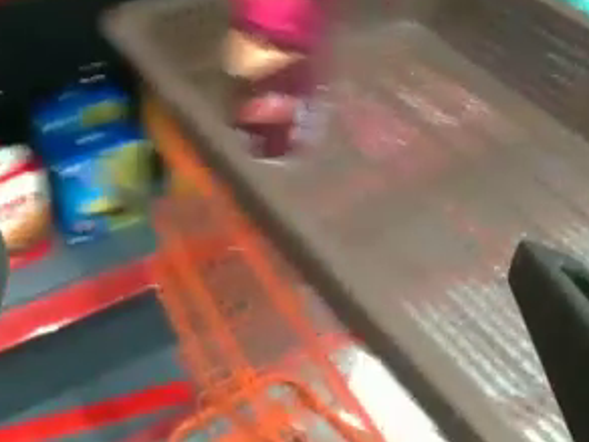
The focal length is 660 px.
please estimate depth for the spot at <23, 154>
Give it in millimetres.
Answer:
around 676 mm
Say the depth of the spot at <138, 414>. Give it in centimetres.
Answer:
around 105.6 cm
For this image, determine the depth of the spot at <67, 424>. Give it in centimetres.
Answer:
around 101.8 cm
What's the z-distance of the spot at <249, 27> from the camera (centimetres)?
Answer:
around 44.4 cm
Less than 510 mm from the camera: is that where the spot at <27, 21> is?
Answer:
no
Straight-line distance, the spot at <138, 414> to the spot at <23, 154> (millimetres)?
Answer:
around 548 mm
